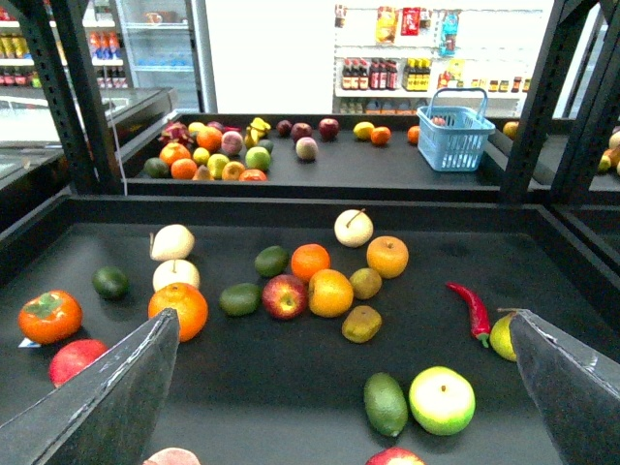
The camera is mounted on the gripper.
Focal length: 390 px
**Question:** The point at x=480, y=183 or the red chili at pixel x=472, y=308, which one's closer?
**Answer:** red chili at pixel x=472, y=308

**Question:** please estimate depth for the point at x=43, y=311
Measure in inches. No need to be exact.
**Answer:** 24

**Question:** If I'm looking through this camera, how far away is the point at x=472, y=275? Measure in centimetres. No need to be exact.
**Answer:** 81

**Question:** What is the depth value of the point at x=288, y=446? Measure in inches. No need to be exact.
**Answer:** 20

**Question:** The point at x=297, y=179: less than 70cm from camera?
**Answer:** No

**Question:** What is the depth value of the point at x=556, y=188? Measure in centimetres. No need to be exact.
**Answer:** 101

